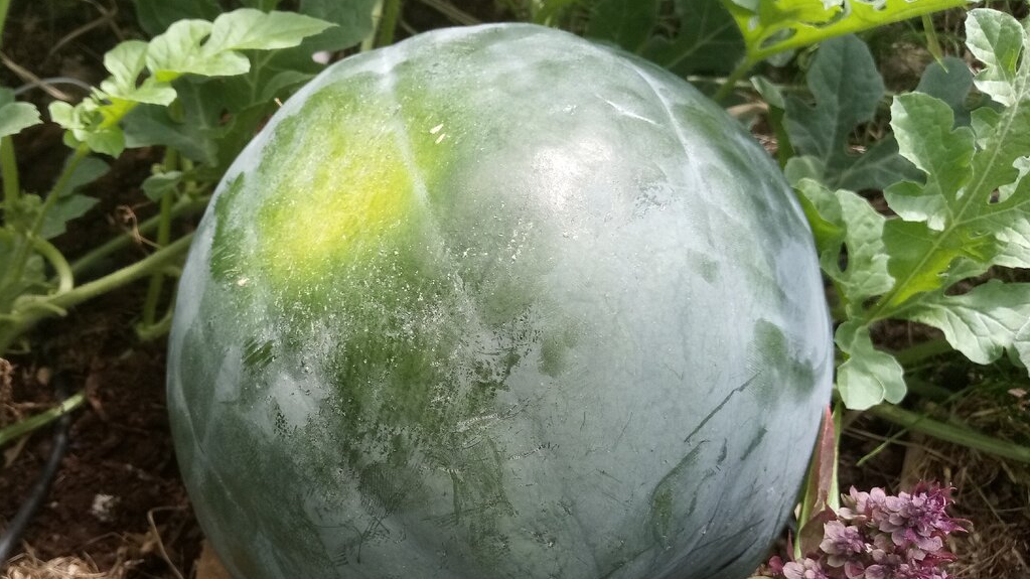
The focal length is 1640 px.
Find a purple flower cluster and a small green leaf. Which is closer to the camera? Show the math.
Purple flower cluster: pixel (872, 572), depth ~ 50.8 cm
Small green leaf: pixel (842, 118), depth ~ 66.8 cm
Compare the depths: 50.8 < 66.8
Closer to the camera: purple flower cluster
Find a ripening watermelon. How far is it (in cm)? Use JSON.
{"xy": [497, 358], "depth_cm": 51.6}
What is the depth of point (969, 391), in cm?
69.4
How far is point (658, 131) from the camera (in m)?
0.548
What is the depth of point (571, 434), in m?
0.518
